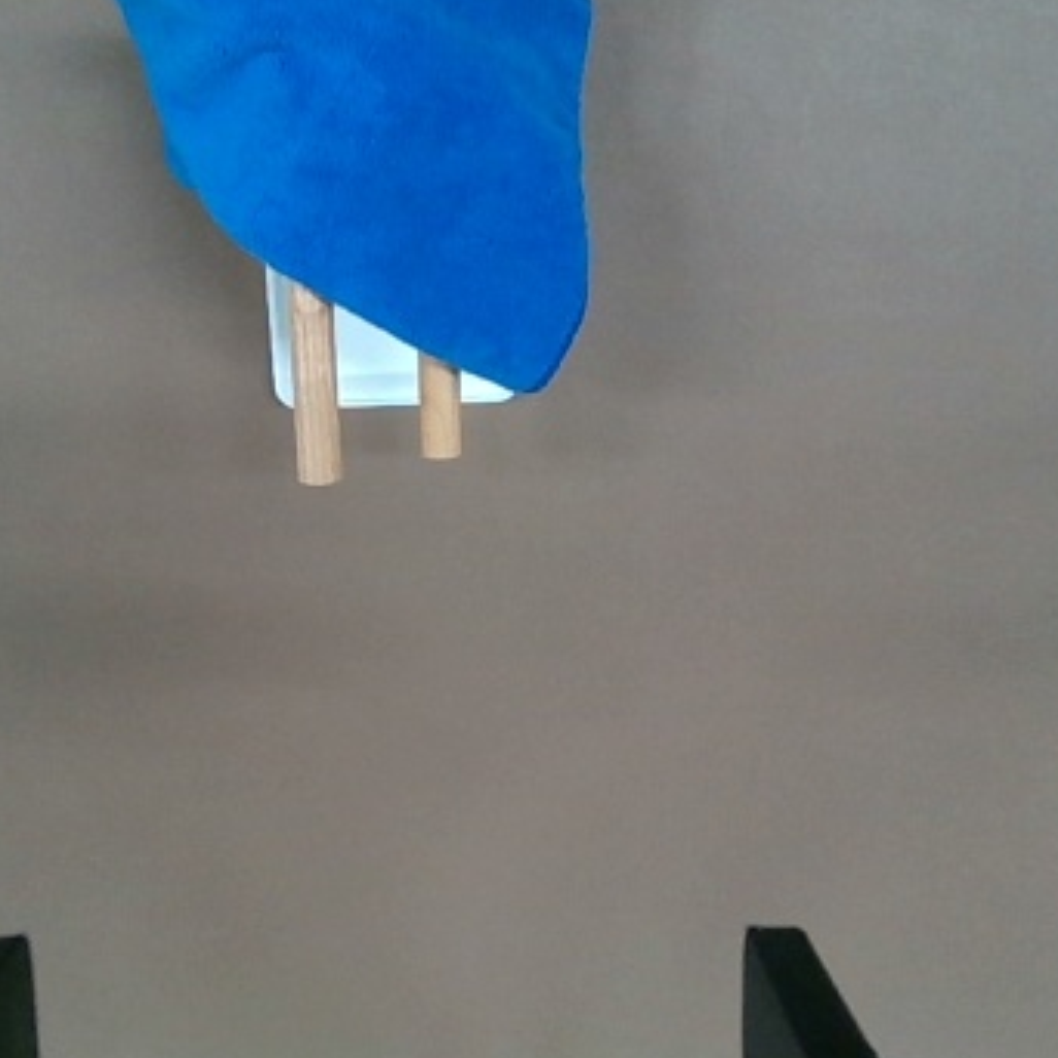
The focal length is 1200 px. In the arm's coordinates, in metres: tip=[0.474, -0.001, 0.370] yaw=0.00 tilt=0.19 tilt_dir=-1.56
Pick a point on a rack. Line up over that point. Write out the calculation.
Rack: pixel (313, 409)
Going straight down, the gripper lands at: (438, 459)
Offset right in the picture ≈ -0.040 m
Offset up in the picture ≈ 0.026 m
Picture right, in the arm's axes = (cos(yaw), sin(yaw)) = (cos(0.00), sin(0.00)) = (1.000, 0.000)
Picture up, in the arm's axes = (-sin(yaw), cos(yaw)) = (0.000, 1.000)
Move = offset right · picture right + offset up · picture up = -0.040 · (1.000, 0.000) + 0.026 · (0.000, 1.000) = (-0.040, 0.026) m
Goal = tip + move = (0.474, -0.001) + (-0.040, 0.026) = (0.434, 0.025) m
Distance to move = √((-0.040)² + 0.026²) = 0.048 m
Lined up before the move (within 0.02 m)? 0.048 ≥ 0.02, so no
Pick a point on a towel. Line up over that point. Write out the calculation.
Towel: pixel (385, 112)
Going straight down, the gripper lands at: (438, 459)
Offset right in the picture ≈ -0.012 m
Offset up in the picture ≈ 0.119 m
Picture right, in the arm's axes = (cos(yaw), sin(yaw)) = (cos(0.00), sin(0.00)) = (1.000, 0.000)
Picture up, in the arm's axes = (-sin(yaw), cos(yaw)) = (0.000, 1.000)
Move = offset right · picture right + offset up · picture up = -0.012 · (1.000, 0.000) + 0.119 · (0.000, 1.000) = (-0.012, 0.119) m
Goal = tip + move = (0.474, -0.001) + (-0.012, 0.119) = (0.462, 0.118) m
Distance to move = √((-0.012)² + 0.119²) = 0.120 m
Lined up before the move (within 0.02 m)? 0.120 ≥ 0.02, so no
